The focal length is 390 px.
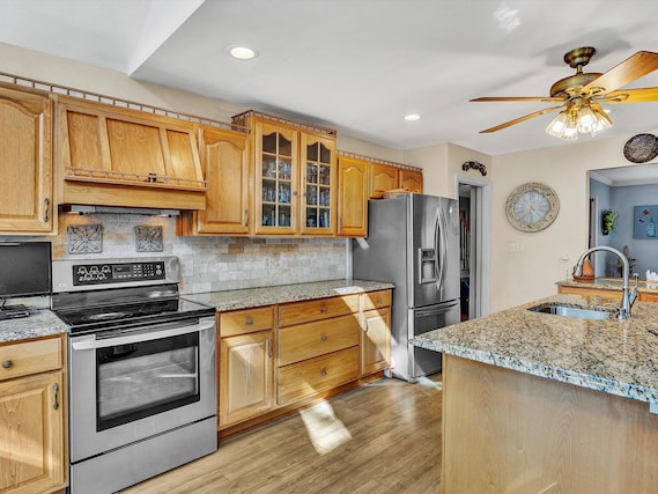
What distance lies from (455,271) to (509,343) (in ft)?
8.28

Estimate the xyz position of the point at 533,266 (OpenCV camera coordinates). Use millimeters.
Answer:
(2393, 230, 4634)

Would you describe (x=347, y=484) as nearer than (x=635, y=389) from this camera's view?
No

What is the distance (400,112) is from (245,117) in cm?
131

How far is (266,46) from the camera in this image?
7.18ft

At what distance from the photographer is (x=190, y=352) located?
2.27 m

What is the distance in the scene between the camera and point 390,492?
205 cm

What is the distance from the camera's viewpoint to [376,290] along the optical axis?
3.48 m

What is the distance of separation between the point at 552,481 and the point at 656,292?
2936mm

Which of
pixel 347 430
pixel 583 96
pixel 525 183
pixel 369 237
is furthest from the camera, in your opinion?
pixel 525 183

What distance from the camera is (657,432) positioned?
118 centimetres

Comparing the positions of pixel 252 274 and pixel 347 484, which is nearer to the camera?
pixel 347 484

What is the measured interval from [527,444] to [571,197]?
3.76 m

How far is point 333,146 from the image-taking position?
3470mm

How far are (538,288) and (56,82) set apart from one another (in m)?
4.88

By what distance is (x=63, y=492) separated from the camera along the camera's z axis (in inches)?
75.2

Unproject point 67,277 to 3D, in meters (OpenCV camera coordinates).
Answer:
(-1.54, 0.18, 2.28)

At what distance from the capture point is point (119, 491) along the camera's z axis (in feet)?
6.61

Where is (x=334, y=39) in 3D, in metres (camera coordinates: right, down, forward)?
(0.03, -1.12, 2.13)

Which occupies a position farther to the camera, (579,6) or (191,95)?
(191,95)

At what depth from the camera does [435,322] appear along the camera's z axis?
374cm

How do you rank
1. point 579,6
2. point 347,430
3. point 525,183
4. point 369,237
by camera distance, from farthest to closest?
1. point 525,183
2. point 369,237
3. point 347,430
4. point 579,6

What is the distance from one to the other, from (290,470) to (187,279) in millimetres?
1448
